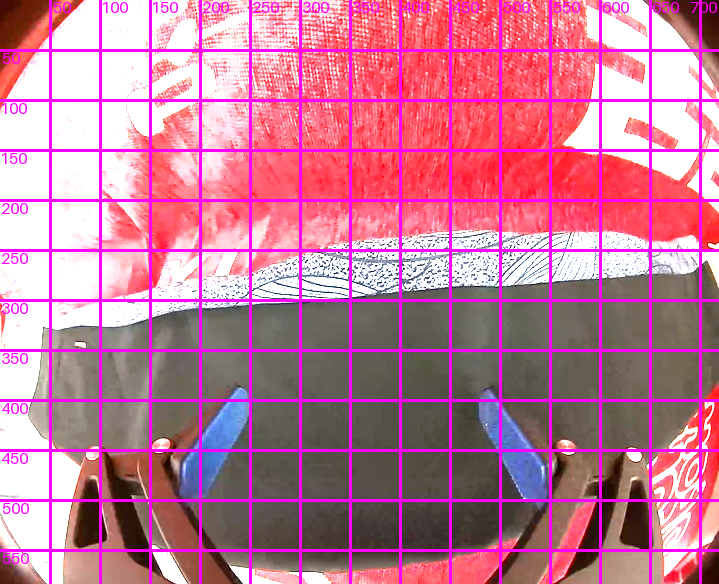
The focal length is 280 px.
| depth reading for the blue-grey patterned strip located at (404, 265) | 150 mm. |
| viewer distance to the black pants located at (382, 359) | 154 mm. |
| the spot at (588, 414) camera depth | 112 mm. |
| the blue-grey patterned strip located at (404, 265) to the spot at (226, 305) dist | 123 mm. |
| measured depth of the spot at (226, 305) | 179 mm. |
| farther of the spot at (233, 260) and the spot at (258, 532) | The spot at (233, 260). |
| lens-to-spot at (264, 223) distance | 211 mm. |
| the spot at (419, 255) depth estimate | 147 mm. |
